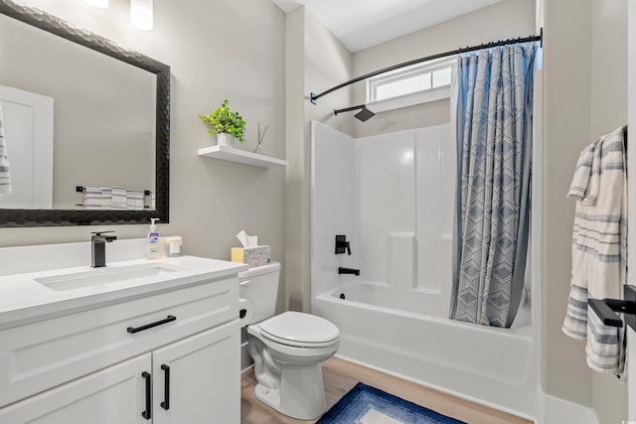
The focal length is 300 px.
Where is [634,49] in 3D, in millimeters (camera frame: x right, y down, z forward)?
(577, -297, 539)

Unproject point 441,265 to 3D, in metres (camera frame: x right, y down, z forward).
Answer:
(0.97, 0.42, 2.32)

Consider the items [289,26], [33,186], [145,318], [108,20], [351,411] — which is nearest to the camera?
[145,318]

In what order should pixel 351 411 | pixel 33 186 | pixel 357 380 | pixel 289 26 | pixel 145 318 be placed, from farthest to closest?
pixel 289 26 > pixel 357 380 > pixel 351 411 > pixel 33 186 > pixel 145 318

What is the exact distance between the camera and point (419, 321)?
1887 mm

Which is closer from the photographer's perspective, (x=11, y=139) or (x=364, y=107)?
(x=11, y=139)

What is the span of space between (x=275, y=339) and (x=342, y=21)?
8.45 ft

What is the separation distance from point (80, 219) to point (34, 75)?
59cm

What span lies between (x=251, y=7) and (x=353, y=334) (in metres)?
2.47

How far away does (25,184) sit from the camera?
1.14 metres

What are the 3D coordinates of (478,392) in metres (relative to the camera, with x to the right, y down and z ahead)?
(0.93, 1.05, 1.72)

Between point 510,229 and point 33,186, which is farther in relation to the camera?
point 510,229

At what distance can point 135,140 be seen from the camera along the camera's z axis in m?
1.47

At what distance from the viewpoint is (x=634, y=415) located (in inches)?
20.2

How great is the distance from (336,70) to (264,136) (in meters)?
1.14

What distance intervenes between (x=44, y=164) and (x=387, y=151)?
2.42 meters

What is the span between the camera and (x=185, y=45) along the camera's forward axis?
1685 mm

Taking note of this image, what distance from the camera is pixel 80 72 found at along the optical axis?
4.24ft

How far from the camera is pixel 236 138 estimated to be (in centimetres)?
185

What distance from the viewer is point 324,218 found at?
248 cm

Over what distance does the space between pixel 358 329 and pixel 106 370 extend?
1.60 metres

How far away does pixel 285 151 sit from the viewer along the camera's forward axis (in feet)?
7.92
